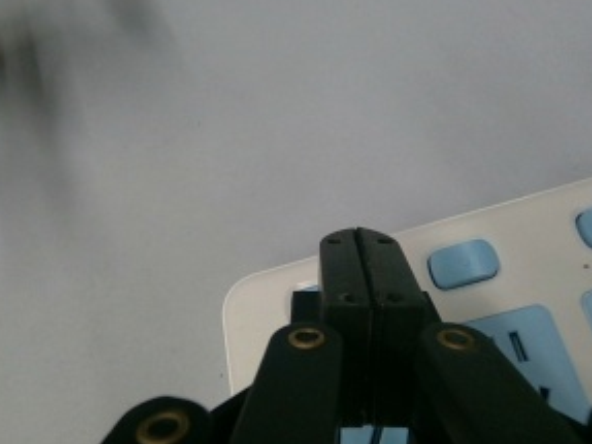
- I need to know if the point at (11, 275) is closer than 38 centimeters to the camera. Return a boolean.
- True
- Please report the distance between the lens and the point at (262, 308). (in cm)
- Approximately 13.9 centimeters.
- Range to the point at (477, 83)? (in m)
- It's 0.183 meters away.
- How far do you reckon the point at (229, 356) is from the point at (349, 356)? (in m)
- My estimate is 0.069 meters.
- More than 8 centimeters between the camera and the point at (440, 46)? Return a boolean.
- True
